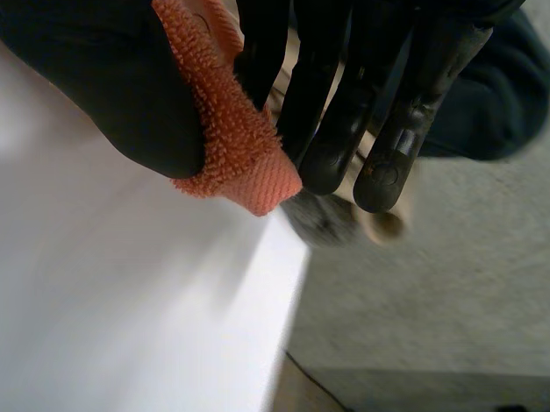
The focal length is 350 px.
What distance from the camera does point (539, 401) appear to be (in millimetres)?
989

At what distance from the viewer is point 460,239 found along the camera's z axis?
757mm

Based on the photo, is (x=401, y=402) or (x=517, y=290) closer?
(x=517, y=290)

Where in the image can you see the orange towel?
[231,127]

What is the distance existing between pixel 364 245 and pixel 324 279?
17.2 centimetres

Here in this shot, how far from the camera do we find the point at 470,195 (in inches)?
27.24

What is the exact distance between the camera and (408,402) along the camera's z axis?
1186 millimetres

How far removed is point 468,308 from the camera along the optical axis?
863 mm

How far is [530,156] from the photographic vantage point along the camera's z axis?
0.621 meters

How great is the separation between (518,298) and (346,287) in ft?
1.301

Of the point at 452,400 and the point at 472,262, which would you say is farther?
the point at 452,400

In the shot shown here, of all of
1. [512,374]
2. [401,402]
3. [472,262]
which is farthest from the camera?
[401,402]

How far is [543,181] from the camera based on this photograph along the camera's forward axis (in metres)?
0.640

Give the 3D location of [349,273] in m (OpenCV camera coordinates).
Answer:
(0.195, 0.178, 0.907)

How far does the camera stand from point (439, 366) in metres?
1.024

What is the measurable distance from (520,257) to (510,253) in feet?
0.073

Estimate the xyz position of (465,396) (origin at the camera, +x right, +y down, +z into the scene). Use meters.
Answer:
(0.591, 0.593, 1.074)

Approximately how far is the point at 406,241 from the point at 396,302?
216mm
